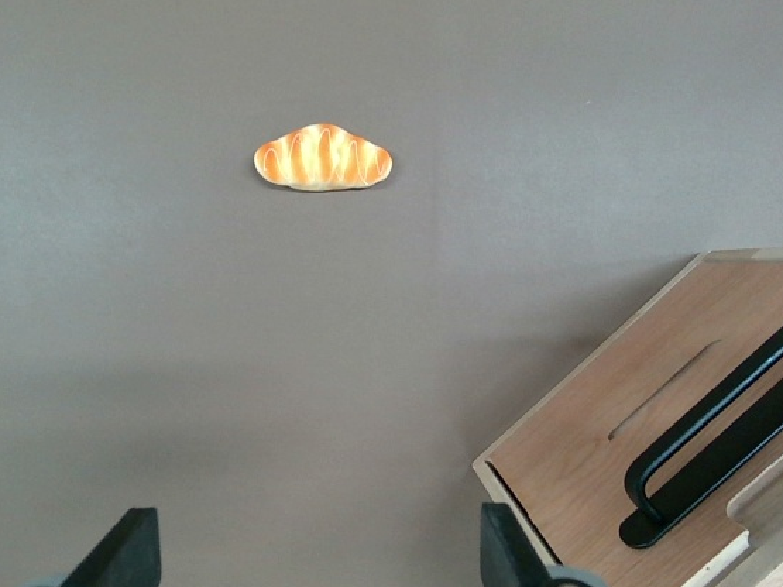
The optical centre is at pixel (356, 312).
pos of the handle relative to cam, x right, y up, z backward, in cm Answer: (17.6, -11.7, -31.7)
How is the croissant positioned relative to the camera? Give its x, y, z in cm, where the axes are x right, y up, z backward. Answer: (-3.6, 14.9, -52.5)
